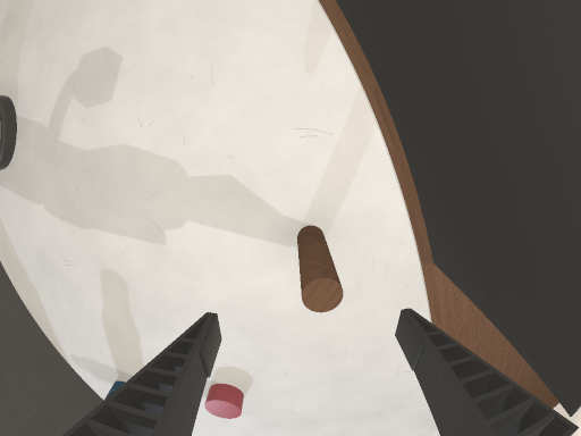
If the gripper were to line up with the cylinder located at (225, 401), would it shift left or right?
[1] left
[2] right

1

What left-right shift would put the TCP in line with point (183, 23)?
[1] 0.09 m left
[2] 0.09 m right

1

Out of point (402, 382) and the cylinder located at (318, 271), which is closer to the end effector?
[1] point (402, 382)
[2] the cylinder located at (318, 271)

2

